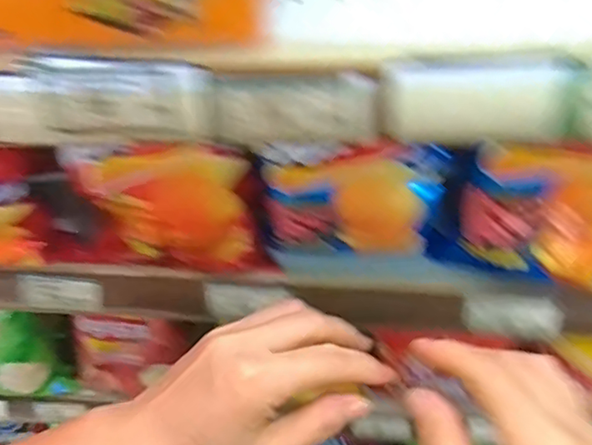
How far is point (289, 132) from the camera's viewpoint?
0.30 metres

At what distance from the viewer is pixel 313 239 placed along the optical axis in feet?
1.41

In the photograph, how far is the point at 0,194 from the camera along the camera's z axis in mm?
380

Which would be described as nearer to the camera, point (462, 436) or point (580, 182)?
point (462, 436)

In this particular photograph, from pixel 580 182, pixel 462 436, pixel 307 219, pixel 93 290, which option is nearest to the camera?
pixel 462 436

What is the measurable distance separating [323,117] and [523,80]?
0.09 metres

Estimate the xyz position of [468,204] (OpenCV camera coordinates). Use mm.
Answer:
(109, -12, 393)

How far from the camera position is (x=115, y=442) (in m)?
0.29

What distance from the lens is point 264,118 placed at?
0.30 metres

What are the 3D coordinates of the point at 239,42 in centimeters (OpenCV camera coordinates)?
(-2.7, -8.5, 29.6)

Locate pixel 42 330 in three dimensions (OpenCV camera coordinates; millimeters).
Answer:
(-275, 116, 672)

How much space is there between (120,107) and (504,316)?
0.972 ft

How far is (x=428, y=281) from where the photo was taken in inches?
17.38

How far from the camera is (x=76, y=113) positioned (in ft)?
0.99

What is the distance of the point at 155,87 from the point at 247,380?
14.2cm

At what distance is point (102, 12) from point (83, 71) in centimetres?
2.8

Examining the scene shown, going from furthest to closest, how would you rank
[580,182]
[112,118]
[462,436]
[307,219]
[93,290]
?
[93,290] → [307,219] → [580,182] → [112,118] → [462,436]

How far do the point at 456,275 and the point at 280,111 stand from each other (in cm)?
20.1

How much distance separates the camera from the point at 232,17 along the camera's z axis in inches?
11.26

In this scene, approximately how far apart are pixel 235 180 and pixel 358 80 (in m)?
0.15

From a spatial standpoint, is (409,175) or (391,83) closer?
(391,83)

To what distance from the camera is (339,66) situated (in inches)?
11.03
